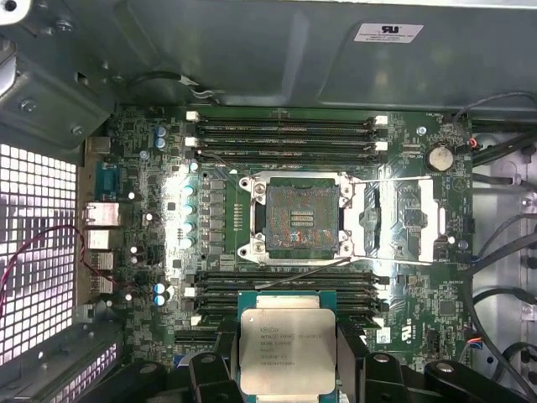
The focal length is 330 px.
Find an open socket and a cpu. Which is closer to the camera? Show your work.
Open socket: pixel (301, 220), depth ≈ 27.0 cm
Cpu: pixel (287, 337), depth ≈ 14.4 cm
Compare the depths: 14.4 < 27.0
Closer to the camera: cpu
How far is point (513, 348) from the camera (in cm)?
26.1
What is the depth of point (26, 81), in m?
0.143
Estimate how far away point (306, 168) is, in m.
0.272
